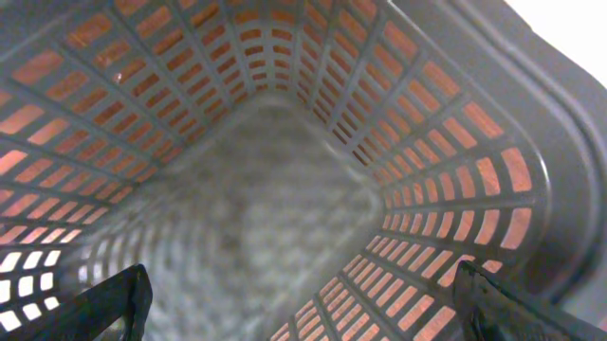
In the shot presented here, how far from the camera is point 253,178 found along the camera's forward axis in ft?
1.268

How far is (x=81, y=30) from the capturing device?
0.186 m

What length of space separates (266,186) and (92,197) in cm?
18.6

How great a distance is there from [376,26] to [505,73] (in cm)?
8.5

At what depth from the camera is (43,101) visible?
0.664 feet

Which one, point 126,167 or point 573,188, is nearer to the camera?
point 573,188

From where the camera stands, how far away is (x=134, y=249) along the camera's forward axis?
36.7 centimetres

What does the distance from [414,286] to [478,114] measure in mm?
124

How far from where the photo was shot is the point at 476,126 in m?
0.186

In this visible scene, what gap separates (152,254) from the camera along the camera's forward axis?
14.43 inches

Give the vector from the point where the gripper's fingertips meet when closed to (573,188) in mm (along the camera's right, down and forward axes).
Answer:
(128, -25, 49)

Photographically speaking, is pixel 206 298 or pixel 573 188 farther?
pixel 206 298

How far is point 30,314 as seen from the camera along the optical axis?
0.987ft

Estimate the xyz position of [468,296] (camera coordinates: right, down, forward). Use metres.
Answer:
(0.046, 0.036, 0.086)

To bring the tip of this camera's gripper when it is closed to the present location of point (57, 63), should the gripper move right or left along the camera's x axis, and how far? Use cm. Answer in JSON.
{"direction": "left", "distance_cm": 15.3}

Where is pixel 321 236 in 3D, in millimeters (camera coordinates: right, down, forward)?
(20, 79, 376)

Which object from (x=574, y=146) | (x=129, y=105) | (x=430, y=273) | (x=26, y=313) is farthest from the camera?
(x=26, y=313)

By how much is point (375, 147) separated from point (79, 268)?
0.370 m

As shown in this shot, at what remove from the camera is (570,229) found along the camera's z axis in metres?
0.142

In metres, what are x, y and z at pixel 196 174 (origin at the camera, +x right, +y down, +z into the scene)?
(-0.135, 0.004, 0.384)

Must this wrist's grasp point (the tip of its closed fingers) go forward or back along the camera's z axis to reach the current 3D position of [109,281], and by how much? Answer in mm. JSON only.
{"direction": "back", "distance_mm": 17}

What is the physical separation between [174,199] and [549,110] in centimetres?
36.8

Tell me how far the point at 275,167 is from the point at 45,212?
9.25 inches

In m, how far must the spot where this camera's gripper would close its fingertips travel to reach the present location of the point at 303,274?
0.287

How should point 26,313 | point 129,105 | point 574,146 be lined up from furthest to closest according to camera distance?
point 26,313
point 129,105
point 574,146

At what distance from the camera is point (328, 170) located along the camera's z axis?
15.42 inches

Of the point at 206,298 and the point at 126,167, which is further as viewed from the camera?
the point at 206,298
